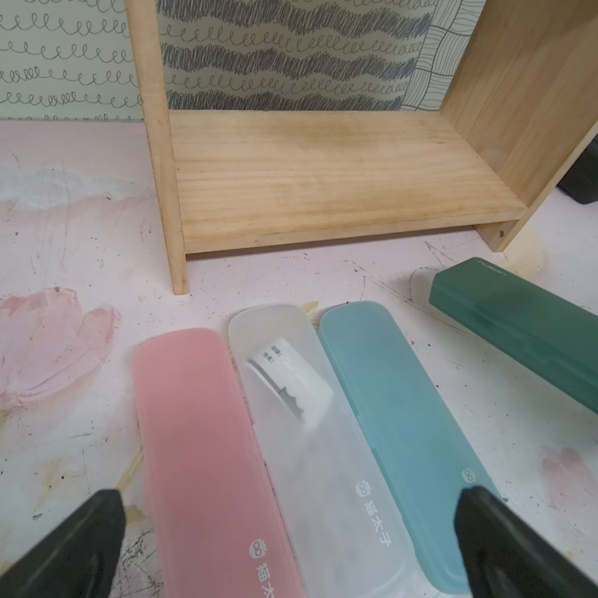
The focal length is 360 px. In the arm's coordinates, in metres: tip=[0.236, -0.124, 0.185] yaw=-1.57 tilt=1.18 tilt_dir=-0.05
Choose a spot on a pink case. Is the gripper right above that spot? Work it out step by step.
Pink case: pixel (231, 580)
Going straight down, the gripper lands at: (259, 574)
Gap right in the image ~ -0.016 m
Gap up in the image ~ -0.002 m
Image right, in the arm's axes = (cos(yaw), sin(yaw)) = (cos(-1.57), sin(-1.57)) = (0.001, -1.000)
Image up, in the arm's axes = (-sin(yaw), cos(yaw)) = (1.000, 0.001)
Move = gap right * image right + gap up * image up = -0.016 * (0.001, -1.000) + (-0.002) * (1.000, 0.001) = (-0.002, 0.016) m
Target = tip + move = (0.236, -0.124) + (-0.002, 0.016) = (0.234, -0.108) m
Distance to move = sqrt((-0.002)**2 + 0.016**2) = 0.016 m
Lined up (within 0.02 m)? 0.016 < 0.02, so yes
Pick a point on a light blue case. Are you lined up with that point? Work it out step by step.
Light blue case: pixel (424, 455)
Going straight down, the gripper lands at: (259, 574)
Gap right in the image ~ 0.119 m
Gap up in the image ~ 0.069 m
Image right, in the arm's axes = (cos(yaw), sin(yaw)) = (cos(-1.57), sin(-1.57)) = (0.001, -1.000)
Image up, in the arm's axes = (-sin(yaw), cos(yaw)) = (1.000, 0.001)
Move = gap right * image right + gap up * image up = 0.119 * (0.001, -1.000) + 0.069 * (1.000, 0.001) = (0.069, -0.119) m
Target = tip + move = (0.236, -0.124) + (0.069, -0.119) = (0.305, -0.243) m
Distance to move = sqrt(0.069**2 + (-0.119)**2) = 0.138 m
Lined up (within 0.02 m)? 0.138 >= 0.02, so no
